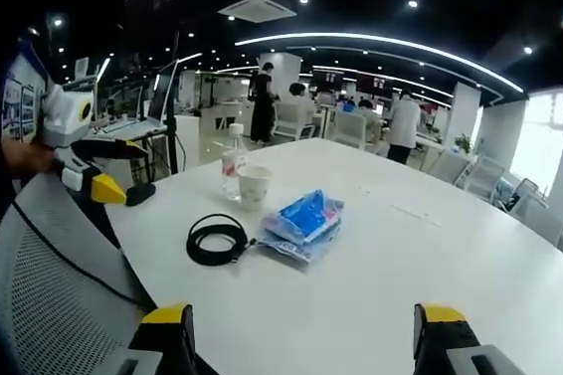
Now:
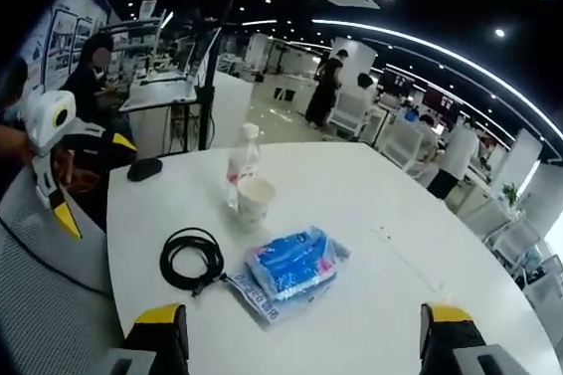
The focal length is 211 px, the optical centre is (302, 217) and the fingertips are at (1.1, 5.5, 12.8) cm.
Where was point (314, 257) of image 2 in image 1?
[317, 210]
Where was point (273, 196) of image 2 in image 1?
[270, 175]
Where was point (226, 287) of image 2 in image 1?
[257, 251]
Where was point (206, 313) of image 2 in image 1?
[245, 274]
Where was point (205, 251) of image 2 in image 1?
[225, 232]
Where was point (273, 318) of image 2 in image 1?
[308, 257]
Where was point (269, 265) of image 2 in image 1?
[290, 217]
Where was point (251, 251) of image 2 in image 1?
[265, 219]
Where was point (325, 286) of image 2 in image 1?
[336, 228]
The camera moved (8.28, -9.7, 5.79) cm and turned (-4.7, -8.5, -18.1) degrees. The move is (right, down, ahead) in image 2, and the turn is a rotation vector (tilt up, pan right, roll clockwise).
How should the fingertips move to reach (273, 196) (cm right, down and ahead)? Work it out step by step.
Same point in image 1: (270, 175)
Lens distortion: small
Without the rotation = (270, 175) rotated by (4.7, 8.5, 18.1) degrees = (318, 154)
Shift in x = 318 − 273 = 45 px
Pixels from centre = 318 − 302 = 16 px
Depth = (focal length × move right − pixels from centre × move ahead) ÷ shift = (211 × 8.28 − 16 × 5.79) ÷ 45 = (1747.08 − 92.64) ÷ 45 = 1654.44 ÷ 45 = 36.8 cm
Right of the camera = (x − centre x) × depth ÷ focal length = (273 − 302) × 36.8 ÷ 211 = -5.1 cm
Down from the camera = (y − centre y) × depth ÷ focal length = (196 − 217) × 36.8 ÷ 211 = -3.7 cm
From the fingertips = (right, down, depth) − fingertips = (-5.1, -3.7, 36.8) − (1.1, 5.5, 12.8) = (-6.2, -9.2, 24.0) cm
Between the fingers? no
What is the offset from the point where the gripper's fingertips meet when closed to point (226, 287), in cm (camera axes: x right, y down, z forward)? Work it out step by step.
Same point in image 1: (257, 251)
Lens distortion: too large to triangulate
Depth ≈ 29.8 cm
Right of the camera ≈ -11.7 cm
Down from the camera ≈ 11.0 cm
From the fingertips = (right, down, depth) − fingertips = (-11.7, 11.0, 29.8) − (1.1, 5.5, 12.8) = (-12.8, 5.5, 17.0) cm
Between the fingers? no
